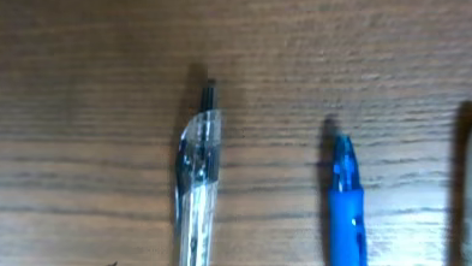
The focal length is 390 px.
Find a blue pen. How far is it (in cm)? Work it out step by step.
Location: (347, 228)
Opposite edges: (330, 226), (362, 225)
Span in pixels = √((362 - 330)² + (226 - 225)²) = 32 px
Physical span ≈ 1.0 cm
Depth = focal length × physical span / span in pixels = 390 × 1.0 / 32 = 12.2 cm
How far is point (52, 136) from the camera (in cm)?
14.0
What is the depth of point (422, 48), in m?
0.120
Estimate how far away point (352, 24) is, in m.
0.120
